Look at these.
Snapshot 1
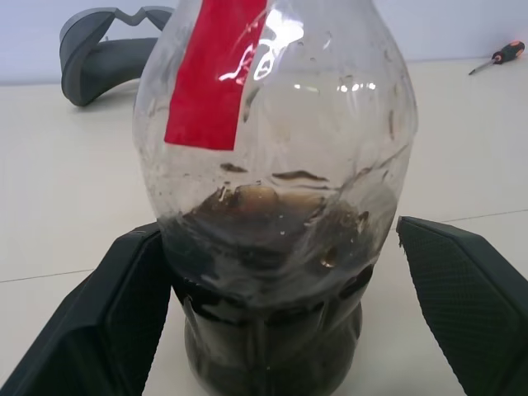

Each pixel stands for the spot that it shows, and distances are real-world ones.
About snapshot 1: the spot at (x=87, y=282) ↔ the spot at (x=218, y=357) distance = 4cm
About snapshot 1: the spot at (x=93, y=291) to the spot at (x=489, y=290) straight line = 8cm
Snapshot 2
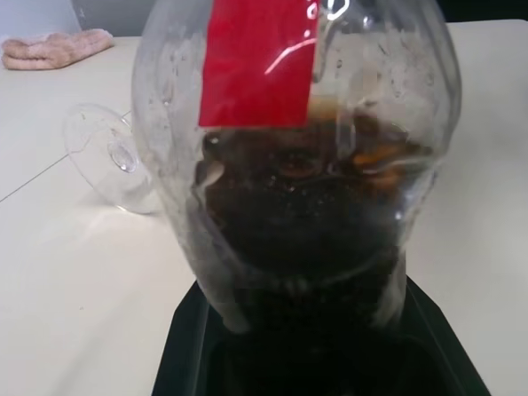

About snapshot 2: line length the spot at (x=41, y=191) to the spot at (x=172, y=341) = 25cm
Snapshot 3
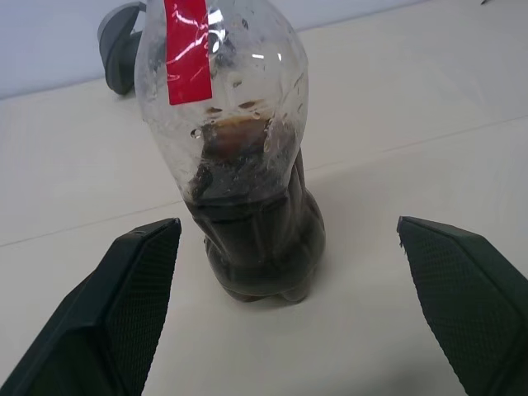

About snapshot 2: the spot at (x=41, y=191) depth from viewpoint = 26cm
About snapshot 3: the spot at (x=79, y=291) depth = 6cm
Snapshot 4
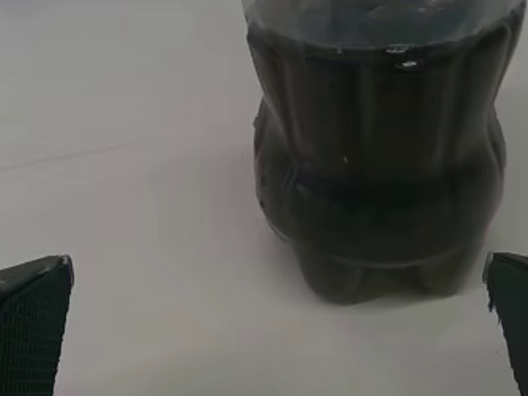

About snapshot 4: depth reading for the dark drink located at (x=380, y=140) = 13cm
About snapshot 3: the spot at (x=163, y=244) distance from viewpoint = 9cm
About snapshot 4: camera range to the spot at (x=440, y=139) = 13cm
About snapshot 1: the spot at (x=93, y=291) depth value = 6cm
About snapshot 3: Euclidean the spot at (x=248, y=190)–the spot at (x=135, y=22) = 36cm
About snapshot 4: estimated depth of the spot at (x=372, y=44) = 12cm
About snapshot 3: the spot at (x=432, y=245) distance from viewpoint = 8cm
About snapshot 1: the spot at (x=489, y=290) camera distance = 6cm
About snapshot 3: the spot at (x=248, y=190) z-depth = 10cm
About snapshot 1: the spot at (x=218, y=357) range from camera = 8cm
